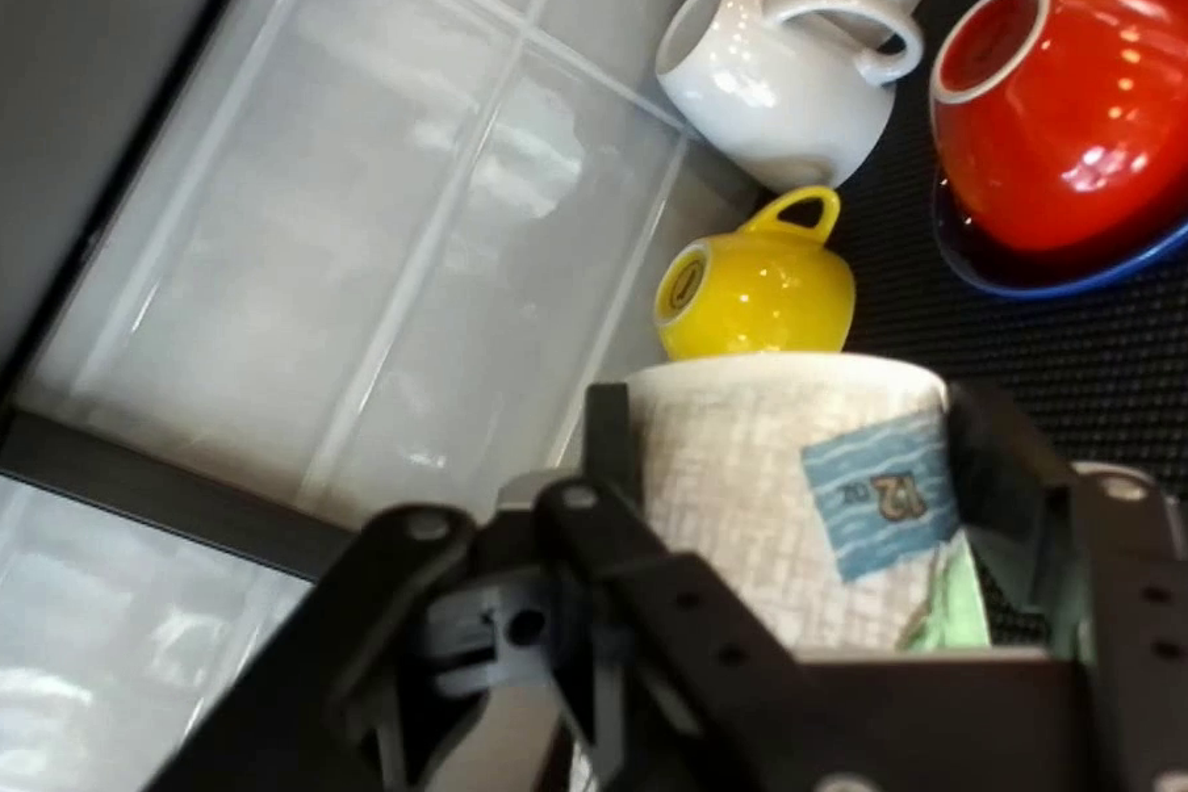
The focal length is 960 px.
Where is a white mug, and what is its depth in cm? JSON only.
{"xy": [774, 80], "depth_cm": 45.6}
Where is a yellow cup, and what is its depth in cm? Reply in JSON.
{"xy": [756, 288], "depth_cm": 41.5}
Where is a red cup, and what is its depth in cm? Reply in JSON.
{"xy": [1090, 84], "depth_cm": 28.1}
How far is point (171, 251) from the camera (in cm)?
41.6
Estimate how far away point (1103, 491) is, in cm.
12.4
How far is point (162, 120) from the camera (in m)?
0.401
